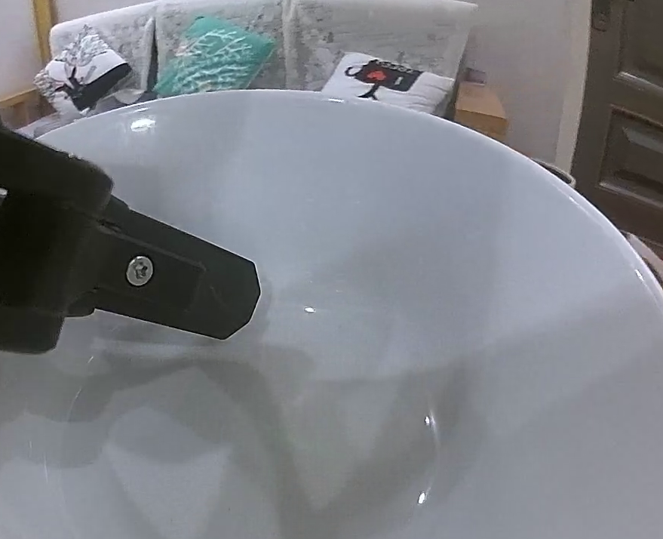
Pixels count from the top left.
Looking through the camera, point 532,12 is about 5 ft away.
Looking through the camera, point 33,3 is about 6 ft away.
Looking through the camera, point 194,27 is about 5 ft away.
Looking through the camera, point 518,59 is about 5 ft away.
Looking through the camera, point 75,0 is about 6 ft away.
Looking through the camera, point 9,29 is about 5 ft away.
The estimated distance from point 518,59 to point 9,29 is 7 ft.
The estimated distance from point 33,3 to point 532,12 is 7 ft.
